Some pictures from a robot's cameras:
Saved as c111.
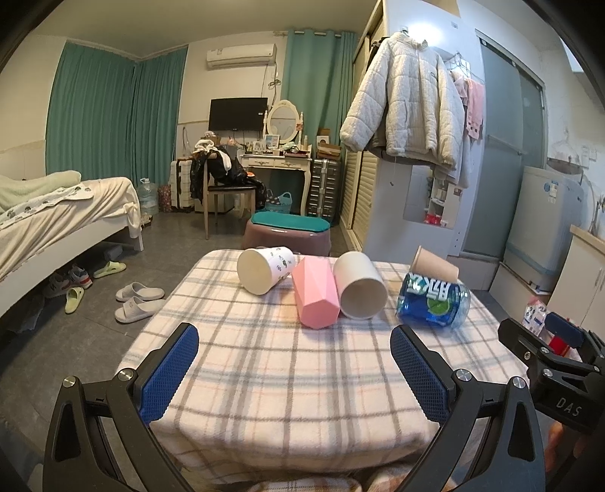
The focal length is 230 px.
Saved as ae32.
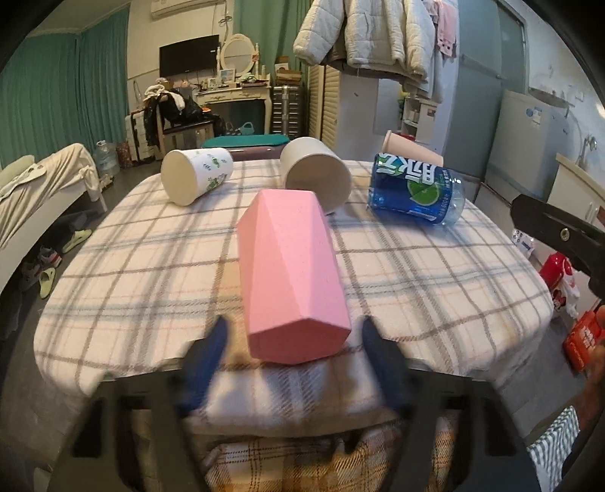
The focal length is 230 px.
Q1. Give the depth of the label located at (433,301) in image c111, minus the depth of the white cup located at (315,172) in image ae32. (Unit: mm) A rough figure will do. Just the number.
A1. 65

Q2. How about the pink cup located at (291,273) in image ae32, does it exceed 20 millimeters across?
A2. Yes.

